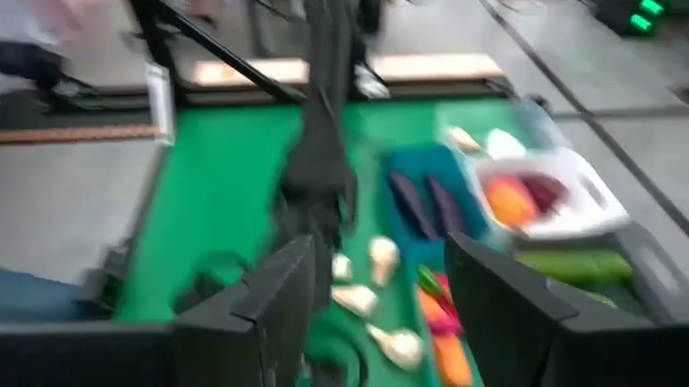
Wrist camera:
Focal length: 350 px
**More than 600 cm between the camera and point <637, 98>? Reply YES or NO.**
NO

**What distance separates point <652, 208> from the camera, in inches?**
about 69.7 in

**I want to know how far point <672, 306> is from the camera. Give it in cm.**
about 43.8 cm

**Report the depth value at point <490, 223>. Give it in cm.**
about 49.3 cm

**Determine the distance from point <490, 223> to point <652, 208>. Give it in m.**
about 1.878 m

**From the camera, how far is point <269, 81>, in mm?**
about 759 mm

